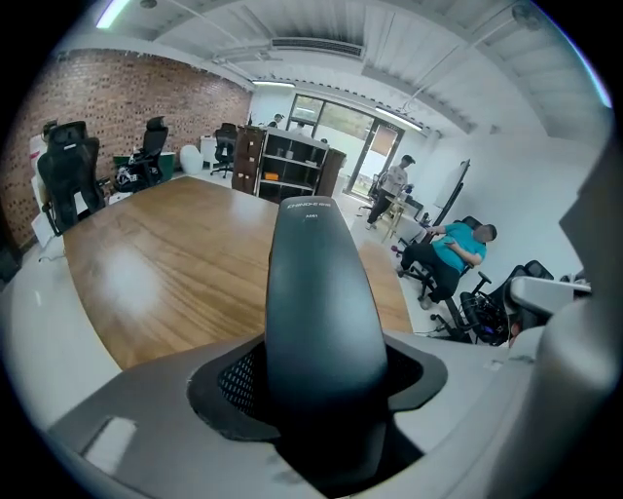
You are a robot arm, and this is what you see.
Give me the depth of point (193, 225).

That's 0.289m.

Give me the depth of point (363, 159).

That's 3.593m.

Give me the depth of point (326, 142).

That's 2.616m.

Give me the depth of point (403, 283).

That's 1.580m.

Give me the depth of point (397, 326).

That's 0.246m.

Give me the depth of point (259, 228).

That's 0.355m.

